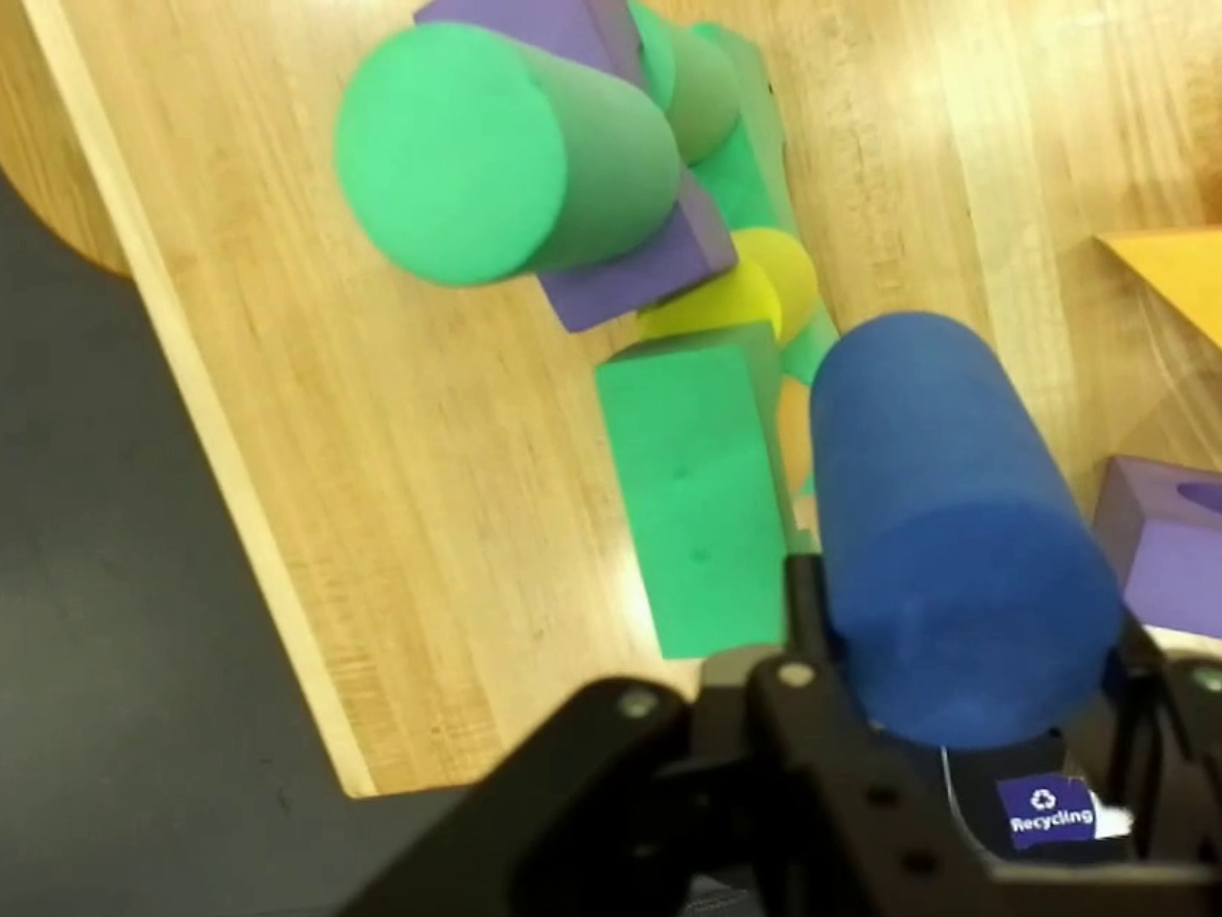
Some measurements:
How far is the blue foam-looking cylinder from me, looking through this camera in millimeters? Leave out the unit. 139
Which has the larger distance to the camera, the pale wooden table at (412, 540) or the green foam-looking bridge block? pale wooden table
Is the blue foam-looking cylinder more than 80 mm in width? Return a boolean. false
